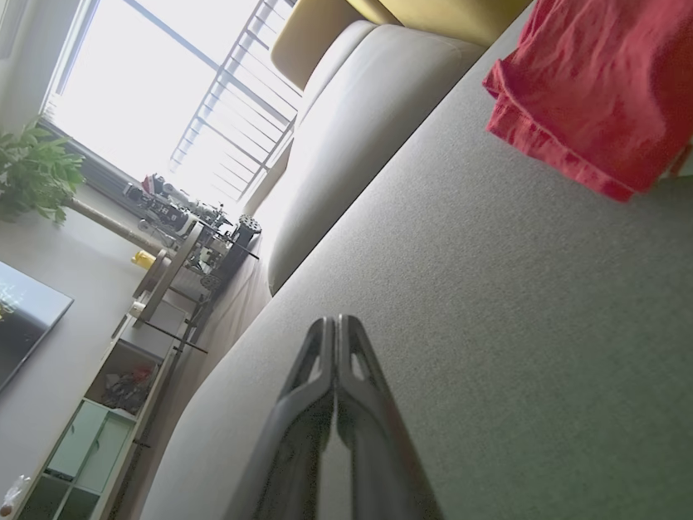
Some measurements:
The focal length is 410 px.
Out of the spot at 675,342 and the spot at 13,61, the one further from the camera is the spot at 13,61.
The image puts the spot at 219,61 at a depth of 3.7 m.
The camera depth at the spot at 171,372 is 3.0 m.
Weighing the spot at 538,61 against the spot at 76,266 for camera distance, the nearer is the spot at 538,61.
